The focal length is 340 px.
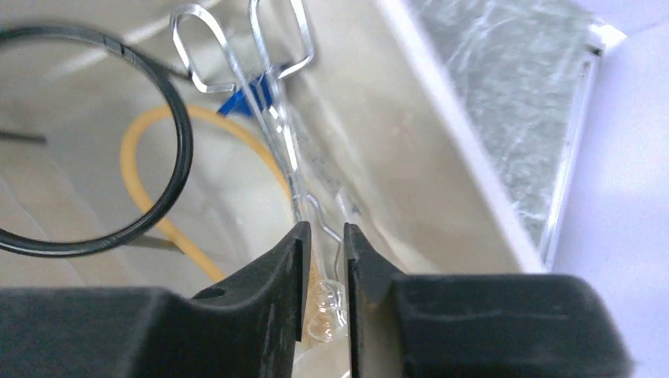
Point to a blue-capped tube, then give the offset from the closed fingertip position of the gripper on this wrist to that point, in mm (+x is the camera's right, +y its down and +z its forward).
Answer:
(240, 98), offset (-56, -73, 61)

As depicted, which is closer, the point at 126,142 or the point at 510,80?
the point at 126,142

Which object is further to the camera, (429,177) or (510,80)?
(510,80)

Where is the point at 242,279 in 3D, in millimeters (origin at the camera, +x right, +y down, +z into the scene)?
(-24, 23, 85)

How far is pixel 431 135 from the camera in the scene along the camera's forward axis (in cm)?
15.1

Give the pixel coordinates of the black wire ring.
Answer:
[177,157]

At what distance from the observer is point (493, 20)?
31.8 centimetres

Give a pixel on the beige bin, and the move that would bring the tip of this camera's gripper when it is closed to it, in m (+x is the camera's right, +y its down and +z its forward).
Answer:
(442, 102), offset (0.047, -0.053, -0.011)

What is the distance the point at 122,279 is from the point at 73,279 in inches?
1.15

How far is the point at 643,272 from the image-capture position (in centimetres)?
29.6

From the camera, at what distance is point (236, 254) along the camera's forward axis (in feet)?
0.84

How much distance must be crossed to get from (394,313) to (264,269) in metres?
0.06

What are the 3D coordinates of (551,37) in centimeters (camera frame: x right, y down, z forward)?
(21.0, -15.0, 33.8)

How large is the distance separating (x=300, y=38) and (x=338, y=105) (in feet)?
0.15

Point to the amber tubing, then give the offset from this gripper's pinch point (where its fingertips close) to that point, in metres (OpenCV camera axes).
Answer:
(125,161), offset (-0.117, -0.033, 0.045)

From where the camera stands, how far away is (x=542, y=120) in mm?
336

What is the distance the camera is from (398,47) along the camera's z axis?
13.7 cm

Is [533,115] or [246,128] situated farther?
[533,115]

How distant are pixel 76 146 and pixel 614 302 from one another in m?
0.46

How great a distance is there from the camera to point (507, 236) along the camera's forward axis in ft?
0.49

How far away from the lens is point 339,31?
168 mm
